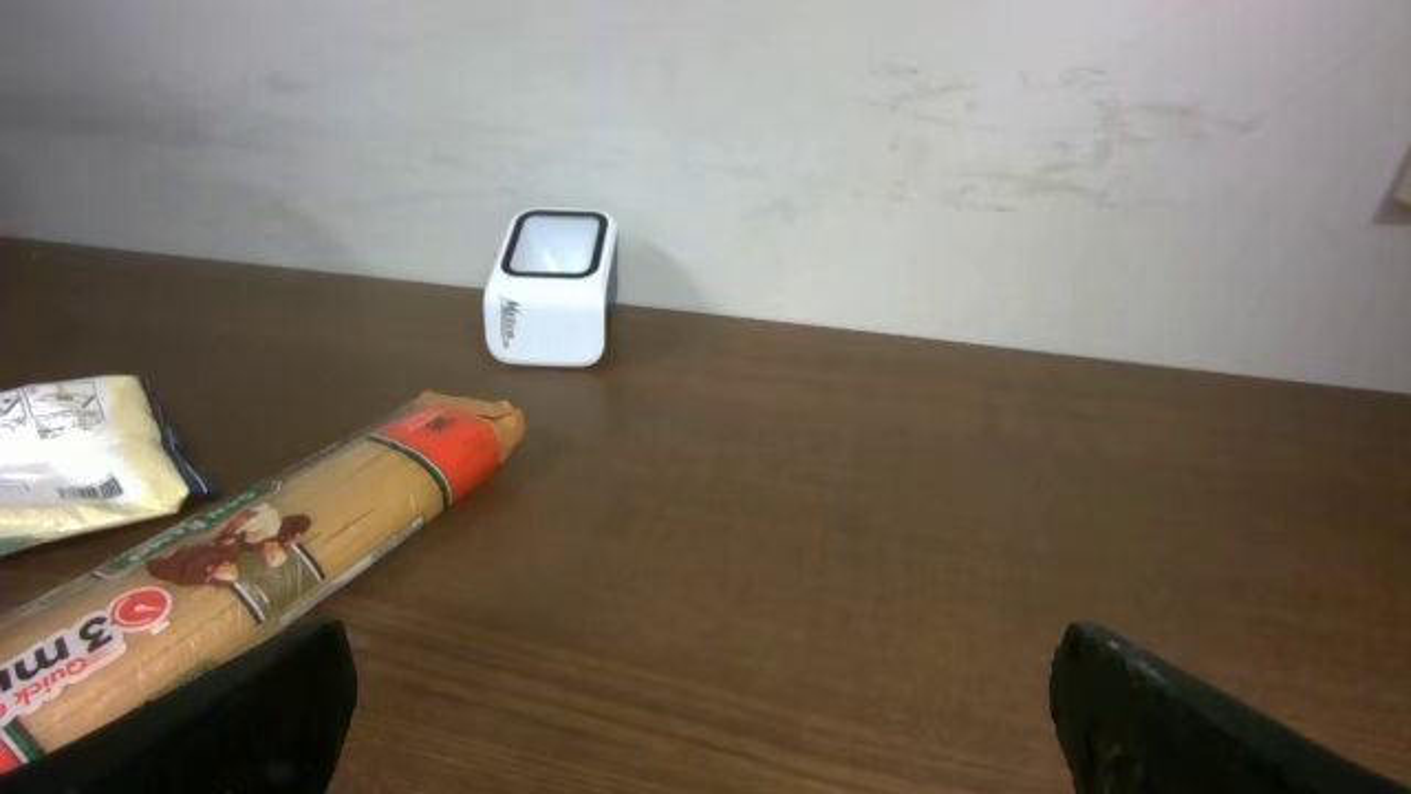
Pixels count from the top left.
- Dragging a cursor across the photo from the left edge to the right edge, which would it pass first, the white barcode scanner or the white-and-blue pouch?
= the white-and-blue pouch
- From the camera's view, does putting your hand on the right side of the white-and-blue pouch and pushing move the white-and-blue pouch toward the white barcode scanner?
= no
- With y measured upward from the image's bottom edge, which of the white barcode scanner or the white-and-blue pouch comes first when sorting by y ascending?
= the white-and-blue pouch
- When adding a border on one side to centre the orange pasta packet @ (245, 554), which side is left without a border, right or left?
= right
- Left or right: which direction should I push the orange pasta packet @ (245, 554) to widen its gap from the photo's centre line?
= left
